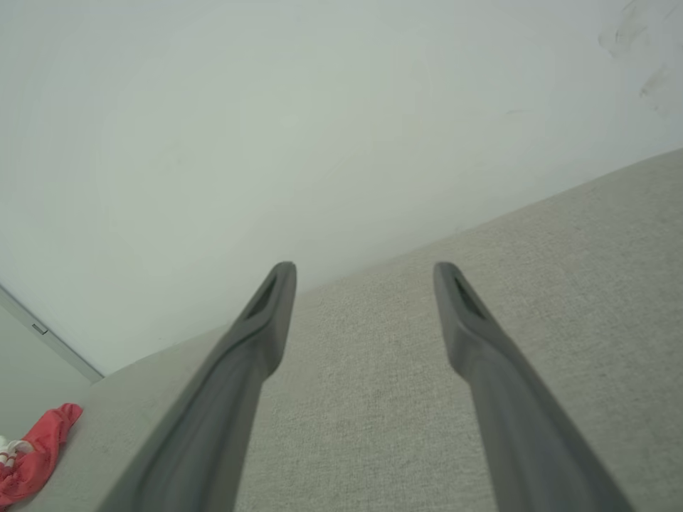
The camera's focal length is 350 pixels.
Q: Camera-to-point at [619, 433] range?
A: 6.9 inches
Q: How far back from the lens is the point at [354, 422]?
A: 10.5 inches
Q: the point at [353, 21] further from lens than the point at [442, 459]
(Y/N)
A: Y
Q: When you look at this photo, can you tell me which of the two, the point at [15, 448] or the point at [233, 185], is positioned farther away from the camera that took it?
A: The point at [233, 185]
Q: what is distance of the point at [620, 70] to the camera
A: 18.4 inches
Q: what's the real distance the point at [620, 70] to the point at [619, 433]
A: 21.1 inches
